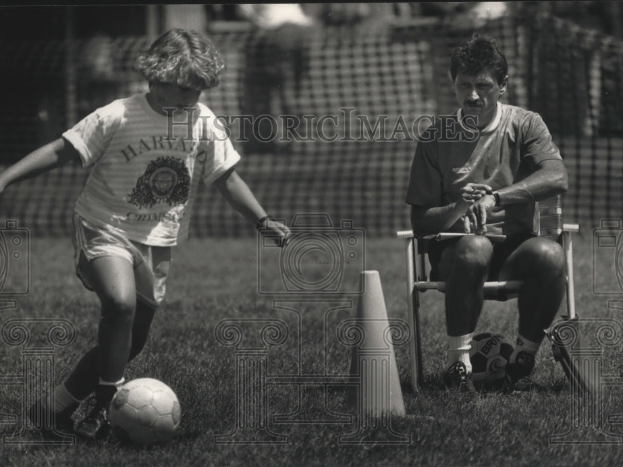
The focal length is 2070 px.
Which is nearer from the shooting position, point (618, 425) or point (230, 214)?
point (618, 425)

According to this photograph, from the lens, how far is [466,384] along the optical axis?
391 inches

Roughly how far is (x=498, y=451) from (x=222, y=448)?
1078 millimetres

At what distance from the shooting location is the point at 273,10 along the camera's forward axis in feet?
125

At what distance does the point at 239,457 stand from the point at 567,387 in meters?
2.63

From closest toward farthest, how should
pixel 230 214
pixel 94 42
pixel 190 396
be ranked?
pixel 190 396
pixel 230 214
pixel 94 42

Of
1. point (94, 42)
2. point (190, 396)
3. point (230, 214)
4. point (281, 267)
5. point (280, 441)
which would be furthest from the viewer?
point (94, 42)

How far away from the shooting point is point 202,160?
29.2ft

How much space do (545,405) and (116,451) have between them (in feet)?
7.36

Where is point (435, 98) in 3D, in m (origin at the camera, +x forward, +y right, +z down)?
(29.05, 1.74, -1.89)

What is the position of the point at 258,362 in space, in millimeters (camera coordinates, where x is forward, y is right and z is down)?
(10516, -268, 657)

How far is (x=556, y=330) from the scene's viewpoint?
9.92 m

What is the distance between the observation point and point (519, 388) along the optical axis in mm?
10101

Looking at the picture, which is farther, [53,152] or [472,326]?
[472,326]

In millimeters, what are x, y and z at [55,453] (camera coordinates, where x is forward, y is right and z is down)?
(8071, -1001, 858)

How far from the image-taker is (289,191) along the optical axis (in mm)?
28500

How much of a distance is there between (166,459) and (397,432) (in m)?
1.08

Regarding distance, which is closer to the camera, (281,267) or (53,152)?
(53,152)

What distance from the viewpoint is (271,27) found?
36.8 metres

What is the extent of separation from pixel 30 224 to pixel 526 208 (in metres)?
17.0

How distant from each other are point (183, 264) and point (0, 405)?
10.5m

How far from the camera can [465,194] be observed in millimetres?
9687

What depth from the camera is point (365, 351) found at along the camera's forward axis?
9226 mm
